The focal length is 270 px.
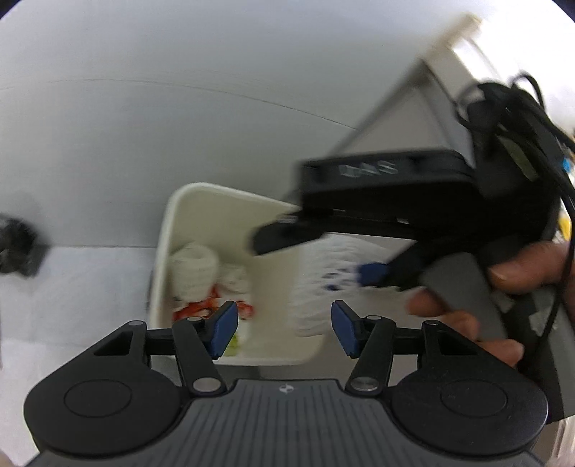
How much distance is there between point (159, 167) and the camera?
32.9 cm

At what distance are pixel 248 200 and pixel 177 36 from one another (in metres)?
0.229

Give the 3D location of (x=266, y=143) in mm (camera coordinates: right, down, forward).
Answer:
(-24, -131, 329)

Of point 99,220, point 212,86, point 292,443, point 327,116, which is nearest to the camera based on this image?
point 292,443

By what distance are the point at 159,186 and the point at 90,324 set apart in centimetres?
42.9

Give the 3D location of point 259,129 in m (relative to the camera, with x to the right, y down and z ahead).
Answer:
(-0.031, -0.138, 0.300)

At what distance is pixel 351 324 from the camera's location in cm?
10.3

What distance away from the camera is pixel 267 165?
37.9 cm

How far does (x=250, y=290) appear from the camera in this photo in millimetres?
523

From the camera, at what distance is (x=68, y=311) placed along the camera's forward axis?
1.596 feet

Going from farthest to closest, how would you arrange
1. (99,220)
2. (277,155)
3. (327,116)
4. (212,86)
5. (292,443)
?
(99,220) > (277,155) > (327,116) > (212,86) > (292,443)

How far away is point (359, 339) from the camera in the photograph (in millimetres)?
93

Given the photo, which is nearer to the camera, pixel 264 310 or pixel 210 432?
pixel 210 432

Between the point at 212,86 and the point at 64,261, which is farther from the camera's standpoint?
the point at 64,261

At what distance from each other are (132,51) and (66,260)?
60.1 centimetres

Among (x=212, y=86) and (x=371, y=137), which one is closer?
(x=212, y=86)

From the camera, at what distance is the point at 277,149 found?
1.132 ft

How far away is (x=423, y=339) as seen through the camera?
3.25 inches

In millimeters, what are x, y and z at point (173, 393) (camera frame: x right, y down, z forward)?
(-27, 36, 53)

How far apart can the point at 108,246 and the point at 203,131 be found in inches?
18.42

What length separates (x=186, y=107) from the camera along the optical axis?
0.789 ft

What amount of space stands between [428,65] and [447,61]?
0.080ft

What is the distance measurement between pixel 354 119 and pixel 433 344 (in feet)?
0.995
